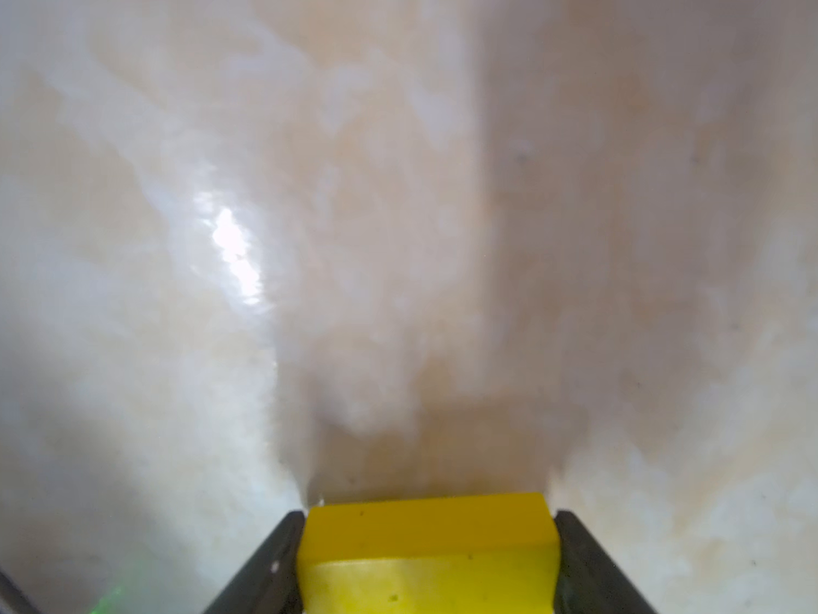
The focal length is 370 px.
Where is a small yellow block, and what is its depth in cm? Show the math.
Position in the image: (430, 568)
Edge pixels: (298, 578), (559, 562)
Size in pixels = √((559 - 298)² + (578 - 562)²) = 261 px
Actual size ≈ 5.9 cm
Distance = focal length × actual size / size in pixels = 370 × 5.9 / 261 = 8.4 cm
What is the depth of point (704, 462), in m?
0.112
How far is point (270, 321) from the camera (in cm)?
8.5
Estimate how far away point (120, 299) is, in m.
0.080
